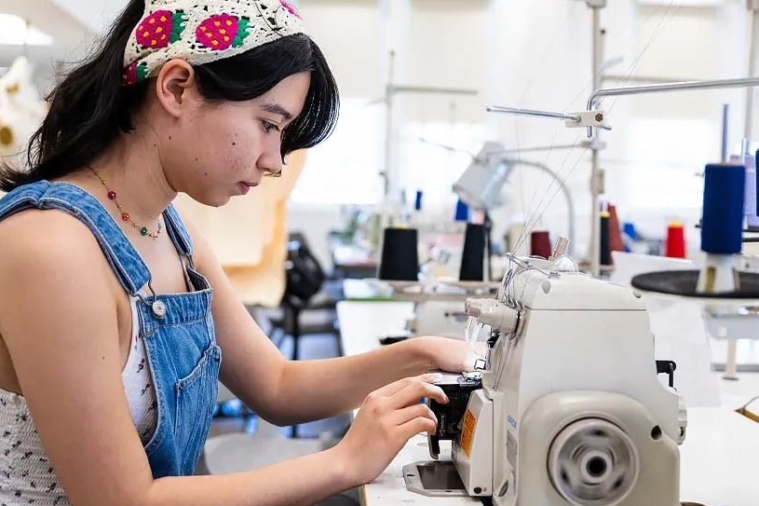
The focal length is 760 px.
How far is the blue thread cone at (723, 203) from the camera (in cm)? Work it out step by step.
Opposite edges: (726, 162), (721, 254)
Actual size ~ 10.2 cm
Apparent size = sqrt((726 - 721)**2 + (254 - 162)**2) = 92 px
Distance from the camera = focal length * actual size / apparent size = 760 * 10.2 / 92 = 84.3 cm
